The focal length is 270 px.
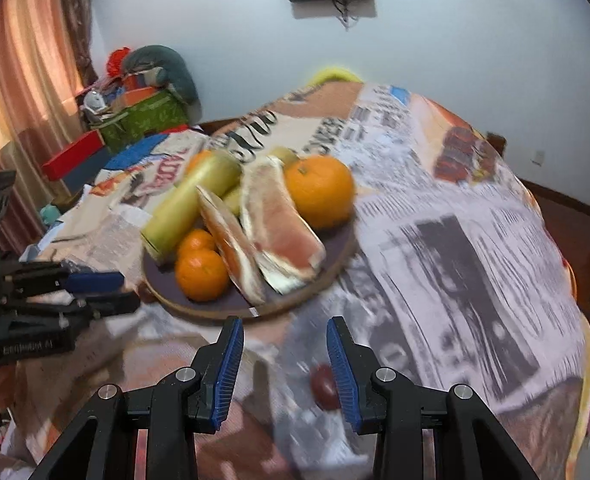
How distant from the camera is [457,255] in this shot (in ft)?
0.655

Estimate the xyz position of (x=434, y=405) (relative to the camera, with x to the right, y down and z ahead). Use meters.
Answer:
(0.044, 0.050, 0.062)

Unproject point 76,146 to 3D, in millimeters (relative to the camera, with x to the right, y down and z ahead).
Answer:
(-888, -413, 771)

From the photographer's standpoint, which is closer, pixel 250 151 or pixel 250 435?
pixel 250 435

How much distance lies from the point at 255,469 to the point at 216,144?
433 mm

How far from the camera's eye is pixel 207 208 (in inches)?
7.19

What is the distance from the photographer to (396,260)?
198mm

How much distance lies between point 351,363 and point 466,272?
0.164 metres

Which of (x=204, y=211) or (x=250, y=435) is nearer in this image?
(x=250, y=435)

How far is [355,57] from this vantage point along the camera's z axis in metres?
1.105

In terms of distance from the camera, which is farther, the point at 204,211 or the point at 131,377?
the point at 204,211

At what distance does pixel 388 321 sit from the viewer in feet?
0.519

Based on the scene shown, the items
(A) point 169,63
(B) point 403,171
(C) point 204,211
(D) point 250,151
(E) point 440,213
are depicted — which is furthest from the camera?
(A) point 169,63

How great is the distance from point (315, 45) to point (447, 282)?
1.400 metres

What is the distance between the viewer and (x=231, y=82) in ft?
4.499

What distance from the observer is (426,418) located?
0.060m

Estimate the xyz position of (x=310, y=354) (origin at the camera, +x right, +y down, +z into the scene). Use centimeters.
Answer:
(1.0, 6.8, 15.0)

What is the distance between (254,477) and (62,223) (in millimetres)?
930

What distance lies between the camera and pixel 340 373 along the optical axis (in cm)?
8.6

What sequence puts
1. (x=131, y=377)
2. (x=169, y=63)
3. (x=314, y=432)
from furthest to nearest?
(x=169, y=63) → (x=131, y=377) → (x=314, y=432)

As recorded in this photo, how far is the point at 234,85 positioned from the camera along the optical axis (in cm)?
138.8

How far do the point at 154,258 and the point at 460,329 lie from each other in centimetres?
23.9

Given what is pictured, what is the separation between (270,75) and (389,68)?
2.125ft
